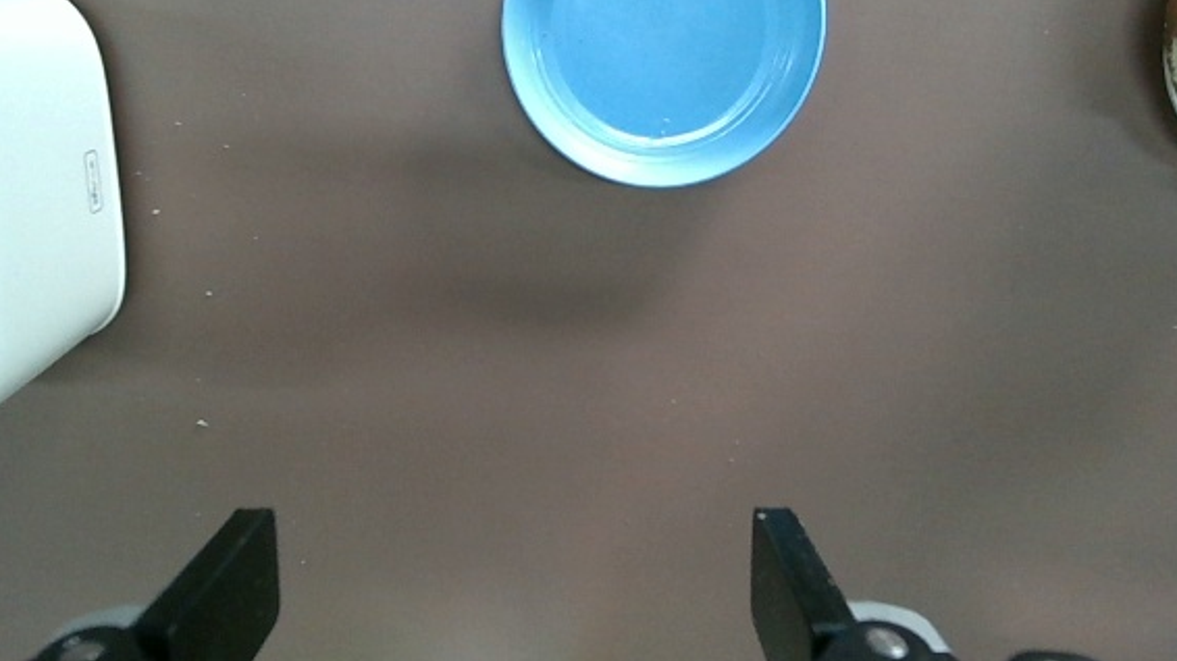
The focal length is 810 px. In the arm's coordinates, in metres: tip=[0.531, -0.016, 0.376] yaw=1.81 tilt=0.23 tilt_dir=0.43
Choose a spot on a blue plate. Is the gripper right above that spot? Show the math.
Blue plate: at (666, 5)
Where the gripper would land: (524, 132)
Error right in the image: about 0.091 m
Error up in the image: about 0.080 m
Image right, in the arm's axes = (cos(yaw), sin(yaw)) = (cos(1.81), sin(1.81)) = (-0.237, 0.972)
Image up, in the arm's axes = (-sin(yaw), cos(yaw)) = (-0.972, -0.237)
Move = error right * image right + error up * image up = 0.091 * (-0.237, 0.972) + 0.080 * (-0.972, -0.237) = (-0.099, 0.069) m
Target = tip + move = (0.531, -0.016) + (-0.099, 0.069) = (0.432, 0.053) m
Length of the move = sqrt((-0.099)^2 + 0.069^2) = 0.121 m
Lined up (within 0.02 m)? 0.121 >= 0.02, so no
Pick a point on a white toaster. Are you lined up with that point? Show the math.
White toaster: at (9, 213)
Where the gripper would land: (524, 132)
Error right in the image: about -0.259 m
Error up in the image: about -0.006 m
Image right, in the arm's axes = (cos(yaw), sin(yaw)) = (cos(1.81), sin(1.81)) = (-0.237, 0.972)
Image up, in the arm's axes = (-sin(yaw), cos(yaw)) = (-0.972, -0.237)
Move = error right * image right + error up * image up = -0.259 * (-0.237, 0.972) + (-0.006) * (-0.972, -0.237) = (0.067, -0.250) m
Target = tip + move = (0.531, -0.016) + (0.067, -0.250) = (0.598, -0.266) m
Length of the move = sqrt(0.067^2 + (-0.250)^2) = 0.259 m
Lined up (within 0.02 m)? 0.259 >= 0.02, so no
